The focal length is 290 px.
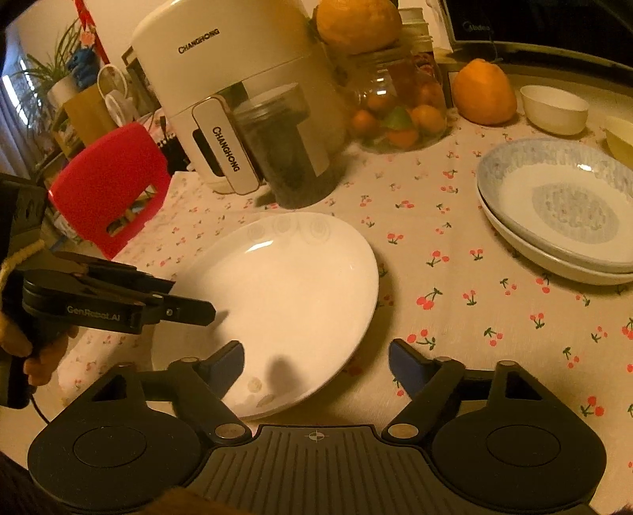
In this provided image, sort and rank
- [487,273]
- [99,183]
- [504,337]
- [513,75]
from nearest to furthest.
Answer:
[504,337] < [487,273] < [513,75] < [99,183]

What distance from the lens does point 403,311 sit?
181 mm

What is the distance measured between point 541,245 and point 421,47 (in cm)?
35.1

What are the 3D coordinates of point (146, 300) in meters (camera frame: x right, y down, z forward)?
(-0.109, 0.018, 0.166)

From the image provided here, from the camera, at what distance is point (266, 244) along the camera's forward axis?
25.5cm

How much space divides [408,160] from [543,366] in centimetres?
25.4

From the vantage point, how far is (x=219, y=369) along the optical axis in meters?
0.101

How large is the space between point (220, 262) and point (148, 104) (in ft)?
4.132

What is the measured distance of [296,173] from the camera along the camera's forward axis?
0.283m

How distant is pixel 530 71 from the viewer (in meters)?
0.290

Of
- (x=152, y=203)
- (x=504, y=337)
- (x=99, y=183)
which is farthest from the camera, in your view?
(x=152, y=203)

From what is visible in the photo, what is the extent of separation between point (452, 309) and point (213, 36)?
0.348 m

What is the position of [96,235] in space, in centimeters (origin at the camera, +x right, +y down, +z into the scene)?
(-50.0, -8.4, 52.9)

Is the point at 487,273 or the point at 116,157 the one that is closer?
the point at 487,273

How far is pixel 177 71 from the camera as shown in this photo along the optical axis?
0.260 metres

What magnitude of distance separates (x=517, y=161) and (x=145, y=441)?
12.35 inches

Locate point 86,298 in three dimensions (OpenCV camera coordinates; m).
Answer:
(-0.128, 0.014, 0.127)

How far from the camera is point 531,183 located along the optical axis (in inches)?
7.98

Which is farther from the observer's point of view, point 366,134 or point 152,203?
point 152,203

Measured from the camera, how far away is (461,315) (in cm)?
16.5

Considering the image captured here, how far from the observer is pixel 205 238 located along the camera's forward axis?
0.333m

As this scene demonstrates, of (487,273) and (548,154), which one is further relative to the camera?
(548,154)

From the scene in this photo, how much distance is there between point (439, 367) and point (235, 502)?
7.7cm
